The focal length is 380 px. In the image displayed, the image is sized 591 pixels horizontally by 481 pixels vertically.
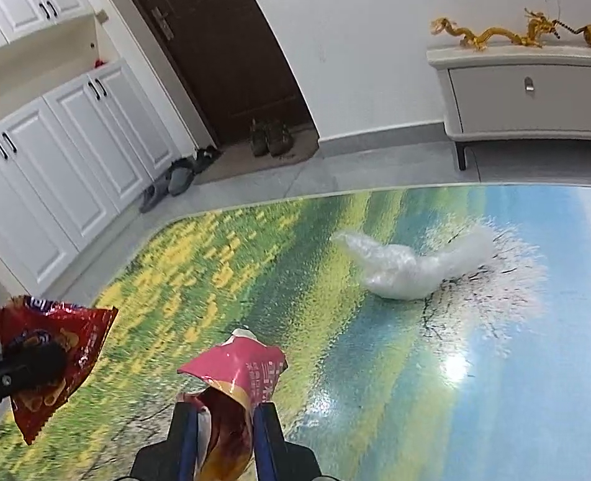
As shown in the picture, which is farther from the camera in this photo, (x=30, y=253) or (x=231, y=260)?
(x=30, y=253)

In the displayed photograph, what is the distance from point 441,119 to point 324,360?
5.052ft

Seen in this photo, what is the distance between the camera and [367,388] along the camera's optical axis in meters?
0.197

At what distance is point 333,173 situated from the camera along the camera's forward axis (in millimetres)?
1624

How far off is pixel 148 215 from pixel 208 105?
36.53 inches

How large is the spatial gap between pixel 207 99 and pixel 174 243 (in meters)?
2.274

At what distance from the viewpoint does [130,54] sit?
2.108 metres

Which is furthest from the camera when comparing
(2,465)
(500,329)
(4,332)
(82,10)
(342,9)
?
(82,10)

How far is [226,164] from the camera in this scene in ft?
7.376

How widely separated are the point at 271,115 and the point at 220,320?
89.30 inches

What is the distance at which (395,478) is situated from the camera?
148 millimetres

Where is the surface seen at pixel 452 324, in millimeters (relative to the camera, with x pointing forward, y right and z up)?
(213, 96, -45)

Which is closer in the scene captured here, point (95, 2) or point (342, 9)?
point (342, 9)

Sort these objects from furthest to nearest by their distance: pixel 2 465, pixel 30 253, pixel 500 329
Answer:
pixel 30 253
pixel 2 465
pixel 500 329

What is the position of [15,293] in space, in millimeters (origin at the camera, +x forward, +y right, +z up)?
(1390, -1261, -190)

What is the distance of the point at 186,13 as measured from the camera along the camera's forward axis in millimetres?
2077

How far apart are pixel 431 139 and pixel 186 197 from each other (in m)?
1.318

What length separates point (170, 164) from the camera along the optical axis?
243.1cm

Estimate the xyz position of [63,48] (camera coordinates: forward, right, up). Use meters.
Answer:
(1.936, -1.389, 1.353)

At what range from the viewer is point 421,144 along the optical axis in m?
1.582

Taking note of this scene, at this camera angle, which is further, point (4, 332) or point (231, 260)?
point (231, 260)

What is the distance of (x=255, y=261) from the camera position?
1.133 feet

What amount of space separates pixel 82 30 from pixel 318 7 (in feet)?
5.416
